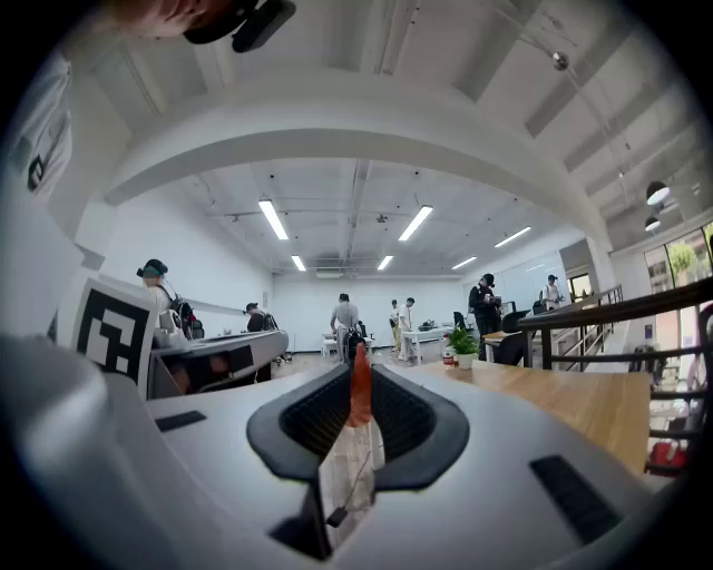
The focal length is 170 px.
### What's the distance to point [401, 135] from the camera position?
approx. 83.5 cm

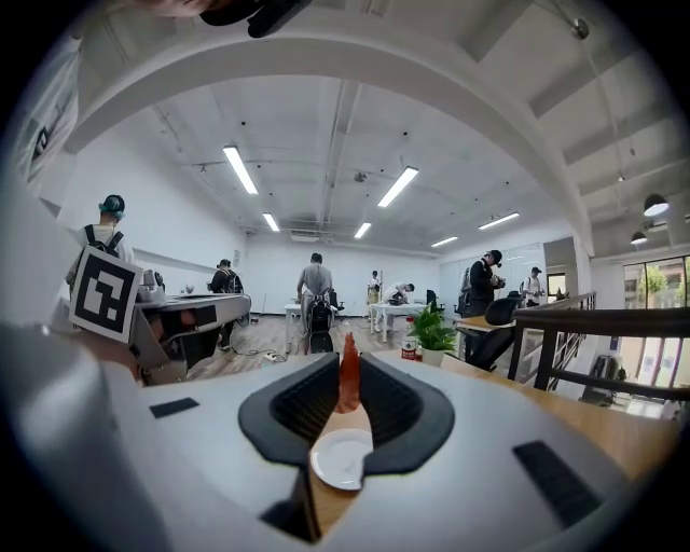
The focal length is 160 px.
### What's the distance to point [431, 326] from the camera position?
approx. 67.6 cm

